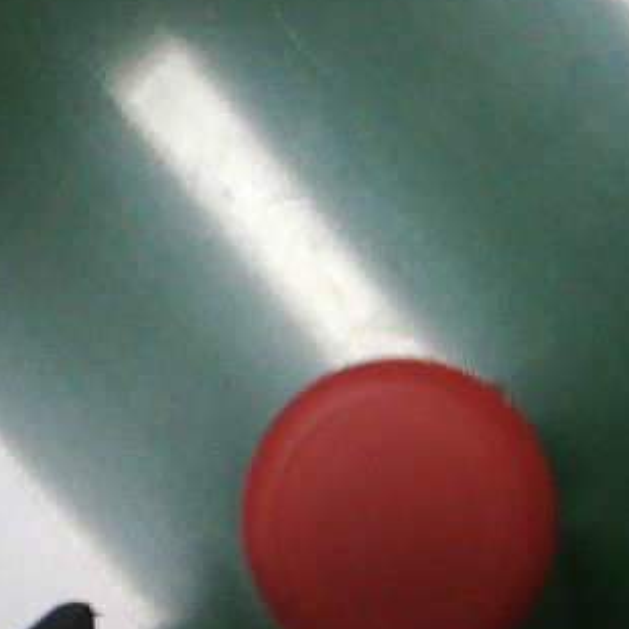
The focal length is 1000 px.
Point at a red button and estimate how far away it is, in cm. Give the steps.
Pixel: (402, 504)
Endpoints: (244, 521), (554, 521)
Span in the image = 554 - 244 = 310 px
True span ≈ 3.9 cm
Depth = focal length * true span / span in the image = 1000 * 3.9 / 310 = 12.6 cm
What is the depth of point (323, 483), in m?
0.12
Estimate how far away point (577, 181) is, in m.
0.20
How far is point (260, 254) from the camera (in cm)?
19.9
